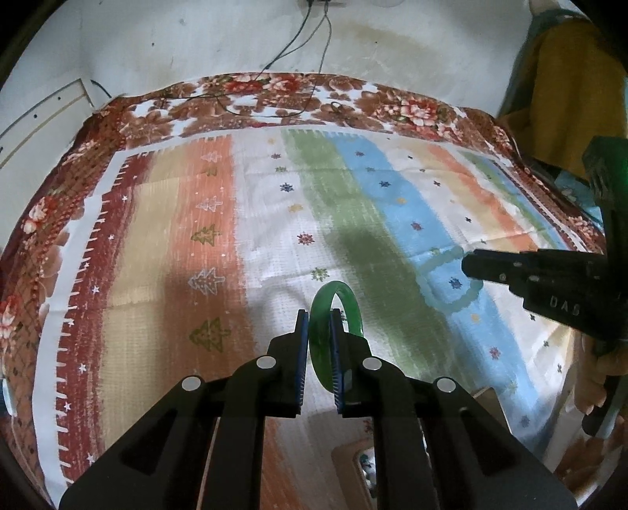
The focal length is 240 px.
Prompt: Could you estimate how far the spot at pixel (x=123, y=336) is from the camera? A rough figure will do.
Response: The depth is 19 centimeters.

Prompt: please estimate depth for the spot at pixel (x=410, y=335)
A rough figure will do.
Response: That's 25 centimeters.

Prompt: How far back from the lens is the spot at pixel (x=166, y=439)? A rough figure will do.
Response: Roughly 4 centimeters from the viewpoint.

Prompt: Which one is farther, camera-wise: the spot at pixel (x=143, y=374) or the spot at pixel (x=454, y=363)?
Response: The spot at pixel (x=454, y=363) is the more distant one.

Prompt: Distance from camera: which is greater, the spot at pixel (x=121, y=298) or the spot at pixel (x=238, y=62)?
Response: The farther one is the spot at pixel (x=238, y=62).

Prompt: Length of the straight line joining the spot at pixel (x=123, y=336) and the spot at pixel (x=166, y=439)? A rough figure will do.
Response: About 23 centimeters apart.

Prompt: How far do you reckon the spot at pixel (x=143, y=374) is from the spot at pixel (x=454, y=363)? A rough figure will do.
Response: approx 34 centimeters

